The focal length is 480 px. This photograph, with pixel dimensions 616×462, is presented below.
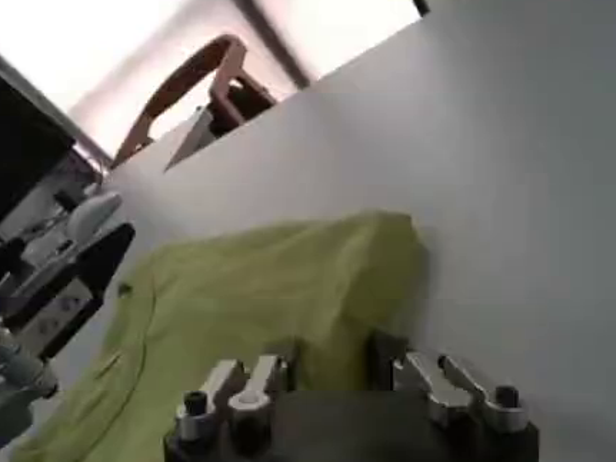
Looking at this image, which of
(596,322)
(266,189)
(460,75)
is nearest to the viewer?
(596,322)

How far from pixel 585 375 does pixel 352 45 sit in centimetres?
172.5

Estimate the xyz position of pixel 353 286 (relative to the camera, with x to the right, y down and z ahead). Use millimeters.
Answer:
(22, 27, 229)

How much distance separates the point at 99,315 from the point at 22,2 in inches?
79.62

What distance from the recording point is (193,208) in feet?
1.805

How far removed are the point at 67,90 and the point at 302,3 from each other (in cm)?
125.9

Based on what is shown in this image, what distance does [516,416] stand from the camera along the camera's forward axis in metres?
0.122

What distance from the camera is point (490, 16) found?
398mm

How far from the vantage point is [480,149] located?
0.932ft

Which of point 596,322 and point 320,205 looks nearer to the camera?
point 596,322

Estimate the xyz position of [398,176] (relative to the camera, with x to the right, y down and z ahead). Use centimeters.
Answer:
(6.1, -3.7, 32.2)

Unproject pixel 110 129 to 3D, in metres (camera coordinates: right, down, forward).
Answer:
(-0.967, -0.496, 2.375)

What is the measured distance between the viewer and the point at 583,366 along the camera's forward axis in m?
0.163

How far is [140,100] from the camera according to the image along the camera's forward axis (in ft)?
7.216

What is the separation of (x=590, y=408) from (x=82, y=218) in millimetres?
801

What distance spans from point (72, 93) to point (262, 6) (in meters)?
1.104

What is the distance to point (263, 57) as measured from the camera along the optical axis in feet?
6.161

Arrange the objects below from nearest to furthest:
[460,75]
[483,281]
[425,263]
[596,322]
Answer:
[596,322] → [483,281] → [425,263] → [460,75]

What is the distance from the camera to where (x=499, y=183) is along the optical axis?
25.4 cm

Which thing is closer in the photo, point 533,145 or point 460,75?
point 533,145

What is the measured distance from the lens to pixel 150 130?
6.880ft

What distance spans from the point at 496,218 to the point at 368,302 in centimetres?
7.9

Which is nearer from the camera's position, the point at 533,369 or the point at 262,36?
the point at 533,369
